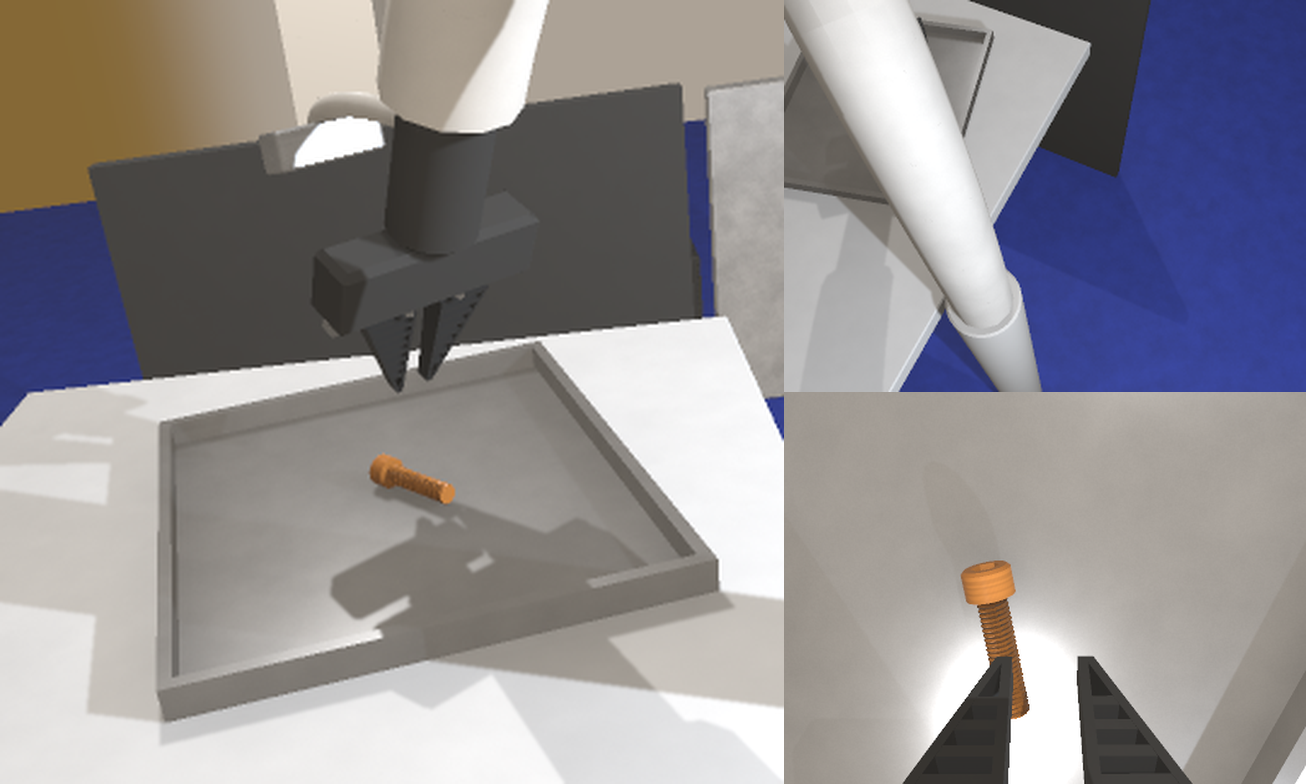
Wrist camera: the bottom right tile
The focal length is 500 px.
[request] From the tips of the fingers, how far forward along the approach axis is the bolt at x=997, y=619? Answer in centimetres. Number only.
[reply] 4.3
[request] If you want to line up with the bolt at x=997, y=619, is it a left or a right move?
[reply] left
